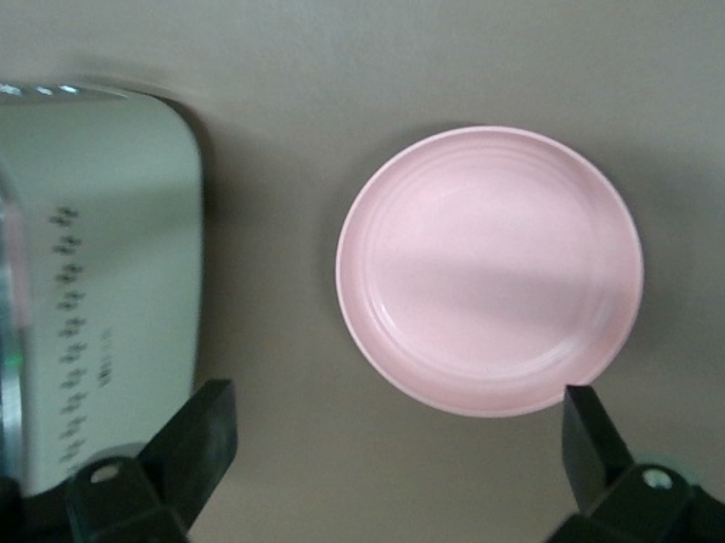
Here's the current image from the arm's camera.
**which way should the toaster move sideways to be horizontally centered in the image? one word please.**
right

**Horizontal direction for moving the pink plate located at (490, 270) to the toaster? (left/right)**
left

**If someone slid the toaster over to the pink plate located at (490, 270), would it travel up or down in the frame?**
down

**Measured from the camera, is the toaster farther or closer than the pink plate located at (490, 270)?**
closer

